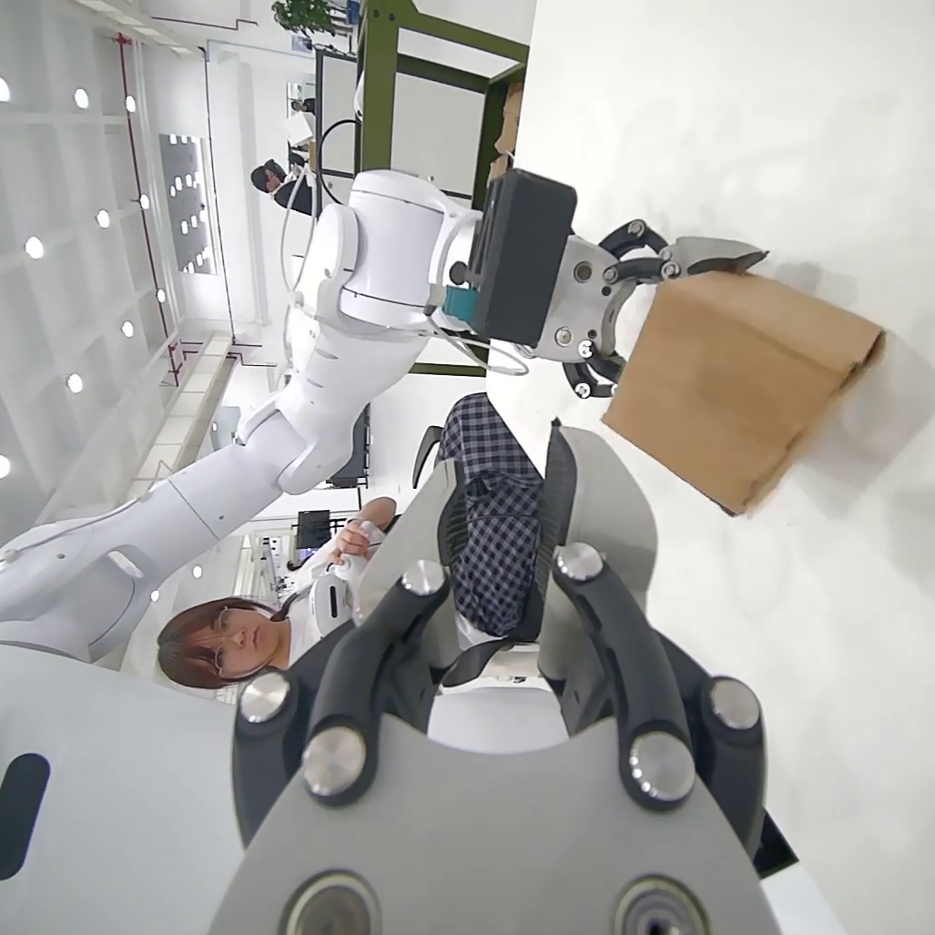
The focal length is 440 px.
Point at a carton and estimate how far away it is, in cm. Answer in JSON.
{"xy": [748, 374], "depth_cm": 16.5}
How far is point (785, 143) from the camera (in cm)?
22.5
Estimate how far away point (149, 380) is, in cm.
524.0
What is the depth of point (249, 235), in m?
5.555
